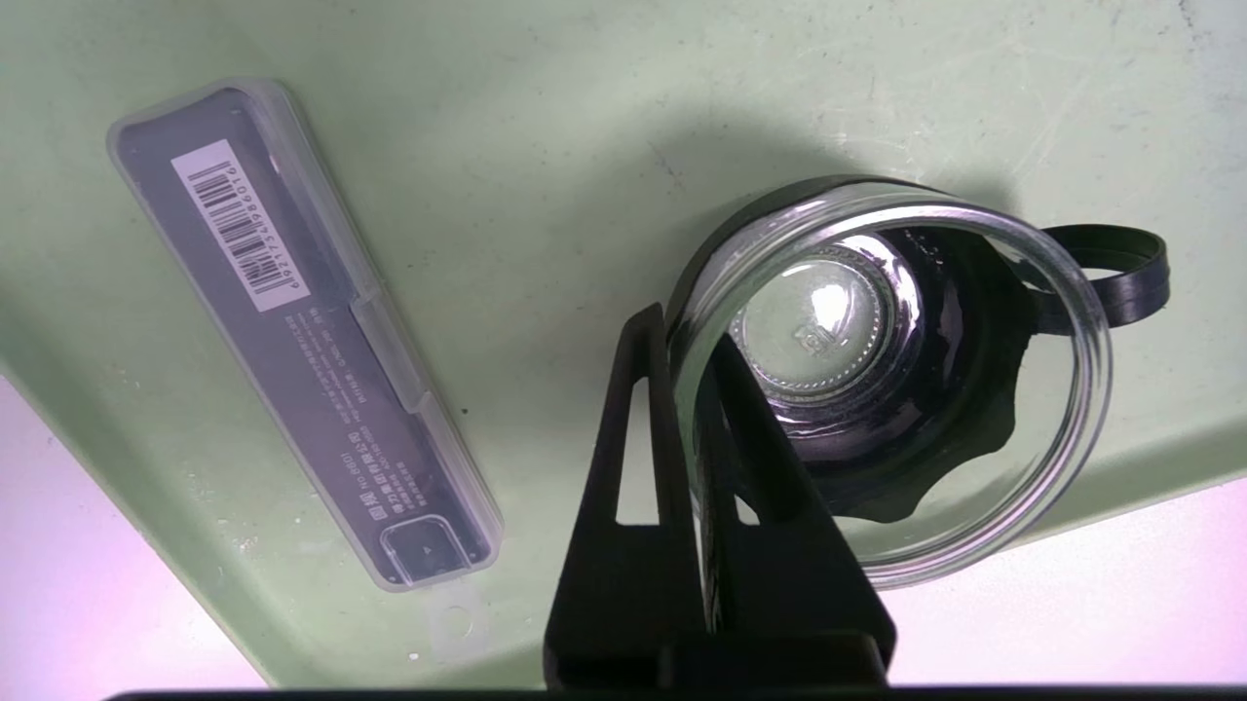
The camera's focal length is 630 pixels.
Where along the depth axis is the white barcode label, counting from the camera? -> 12.9 cm.
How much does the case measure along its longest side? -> 12.4 cm.
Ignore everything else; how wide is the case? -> 3.7 cm.
